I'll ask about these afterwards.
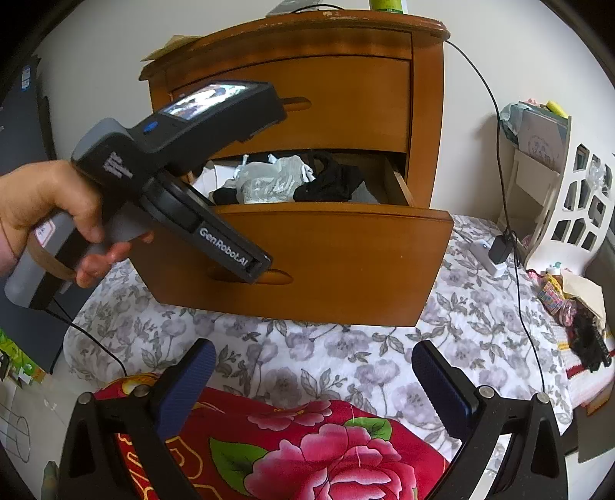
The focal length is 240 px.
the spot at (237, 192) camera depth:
25.1 cm.
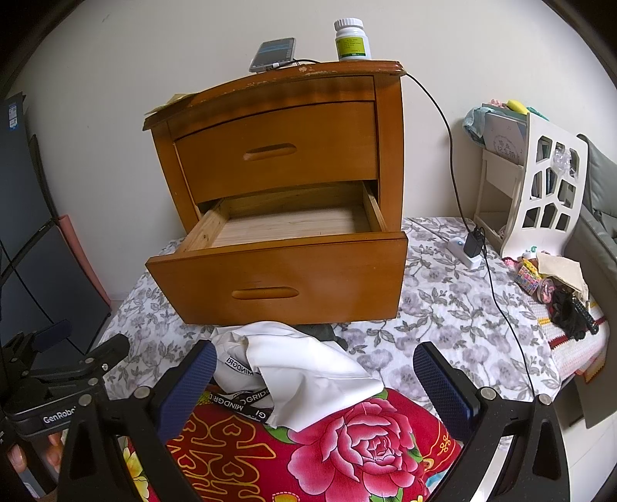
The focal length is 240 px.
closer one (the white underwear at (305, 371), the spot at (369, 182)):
The white underwear at (305, 371).
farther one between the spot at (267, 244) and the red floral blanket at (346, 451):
The spot at (267, 244).
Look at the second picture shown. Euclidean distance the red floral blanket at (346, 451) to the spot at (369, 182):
48.3 cm.
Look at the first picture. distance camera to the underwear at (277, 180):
22.6 cm.
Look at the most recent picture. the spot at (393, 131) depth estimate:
33.4 cm.
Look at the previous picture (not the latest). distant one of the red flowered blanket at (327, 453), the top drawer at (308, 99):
The top drawer.
